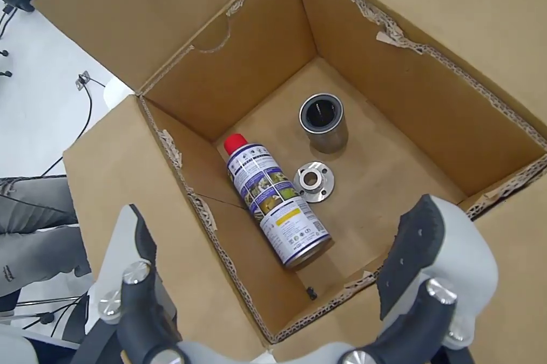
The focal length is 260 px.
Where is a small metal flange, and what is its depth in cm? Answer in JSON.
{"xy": [314, 179], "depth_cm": 36.1}
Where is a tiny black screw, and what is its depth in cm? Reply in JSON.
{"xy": [310, 290], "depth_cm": 32.5}
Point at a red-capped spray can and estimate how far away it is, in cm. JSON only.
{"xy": [276, 204], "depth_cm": 30.4}
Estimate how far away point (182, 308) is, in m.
0.210
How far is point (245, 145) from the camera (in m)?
0.341
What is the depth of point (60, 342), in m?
0.589
